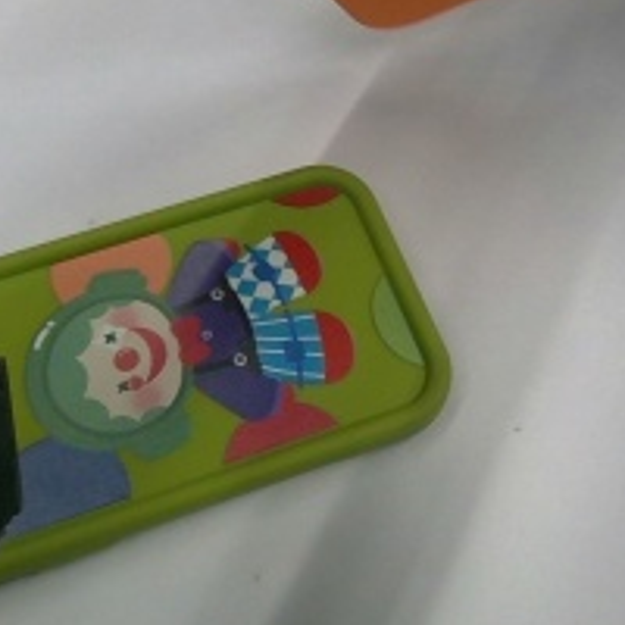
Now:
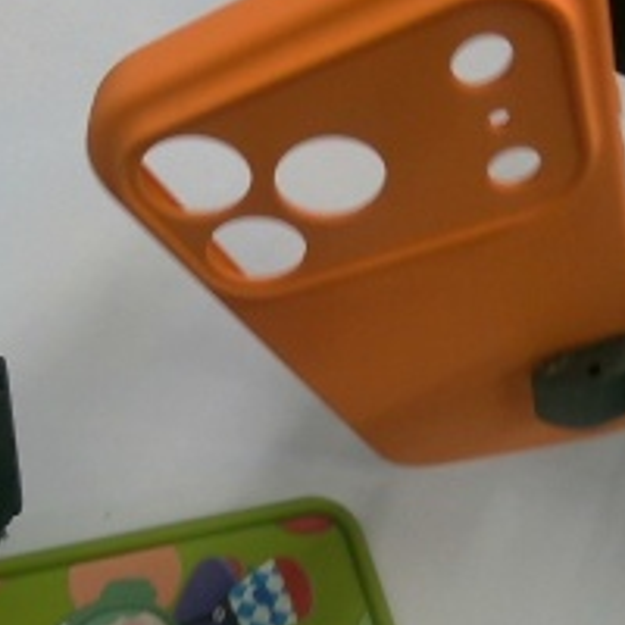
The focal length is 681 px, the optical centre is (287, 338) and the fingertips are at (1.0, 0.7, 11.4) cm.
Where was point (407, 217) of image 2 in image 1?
out of view
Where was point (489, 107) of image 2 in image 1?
out of view
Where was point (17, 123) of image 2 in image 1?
out of view
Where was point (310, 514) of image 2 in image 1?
[313, 186]
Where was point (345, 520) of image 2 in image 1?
[353, 188]
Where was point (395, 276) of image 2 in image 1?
out of view
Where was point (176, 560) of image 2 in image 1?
[165, 247]
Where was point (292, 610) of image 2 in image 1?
[298, 283]
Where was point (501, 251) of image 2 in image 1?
out of view
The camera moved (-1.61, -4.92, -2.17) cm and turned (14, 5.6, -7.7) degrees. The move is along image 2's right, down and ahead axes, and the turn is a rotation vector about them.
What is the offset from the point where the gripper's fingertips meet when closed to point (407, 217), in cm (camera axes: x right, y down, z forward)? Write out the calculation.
Match in image 1: out of view, so can't triangulate
Depth by eye ~ 11.8 cm
Right of the camera = (x - centre x) * depth / focal length = (407 - 287) * 11.8 / 681 = 2.1 cm
Down from the camera = (y - centre y) * depth / focal length = (217 - 338) * 11.8 / 681 = -2.1 cm
From the fingertips = (right, down, depth) - fingertips = (2.1, -2.1, 11.8) - (1.0, 0.7, 11.4) = (1.1, -2.8, 0.4) cm
If I closed now, would that point be between the fingertips? no
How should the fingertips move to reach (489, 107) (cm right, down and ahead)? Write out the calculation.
Match in image 1: out of view, so can't triangulate
Depth by eye ~ 9.8 cm
Right of the camera = (x - centre x) * depth / focal length = (489 - 287) * 9.8 / 681 = 2.9 cm
Down from the camera = (y - centre y) * depth / focal length = (107 - 338) * 9.8 / 681 = -3.3 cm
From the fingertips = (right, down, depth) - fingertips = (2.9, -3.3, 9.8) - (1.0, 0.7, 11.4) = (1.9, -4.0, -1.6) cm
If I closed now, would that point be between the fingertips? no
